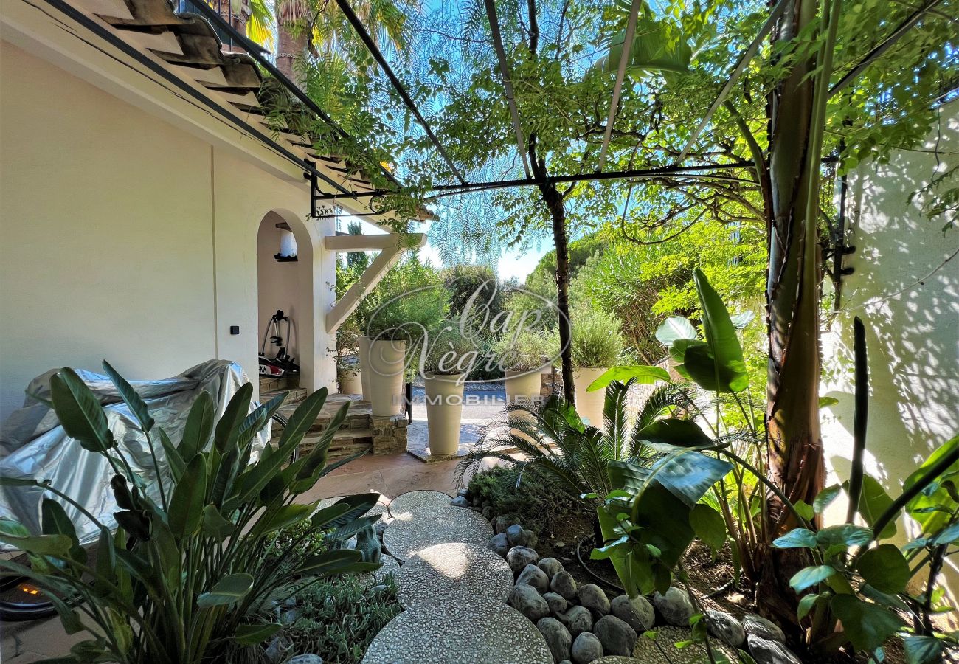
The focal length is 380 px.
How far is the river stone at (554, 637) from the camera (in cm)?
153.4
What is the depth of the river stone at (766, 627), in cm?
139.6
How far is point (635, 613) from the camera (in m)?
1.641
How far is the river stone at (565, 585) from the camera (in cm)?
180.7
